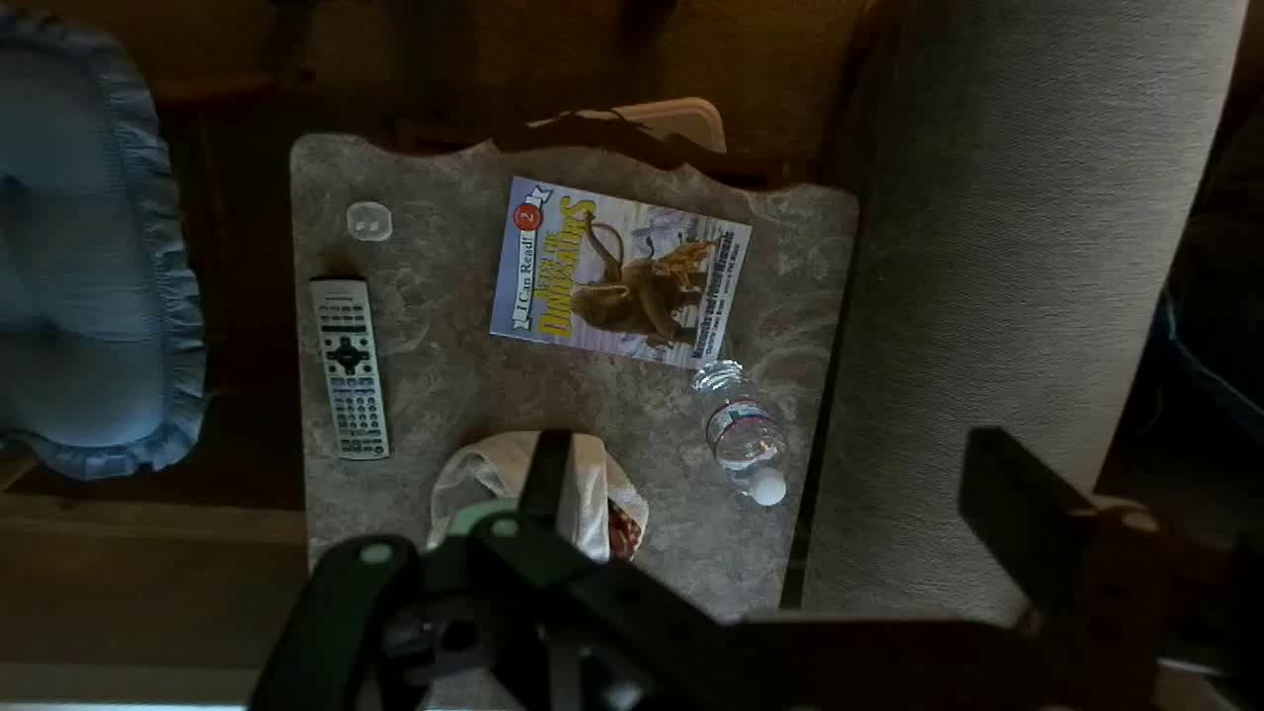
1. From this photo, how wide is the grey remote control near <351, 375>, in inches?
2.0 in wide.
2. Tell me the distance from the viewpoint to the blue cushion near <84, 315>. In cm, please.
Maybe 77.7 cm.
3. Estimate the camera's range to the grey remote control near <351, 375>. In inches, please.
Maybe 27.5 in.
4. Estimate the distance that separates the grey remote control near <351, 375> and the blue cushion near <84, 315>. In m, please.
About 0.332 m apart.
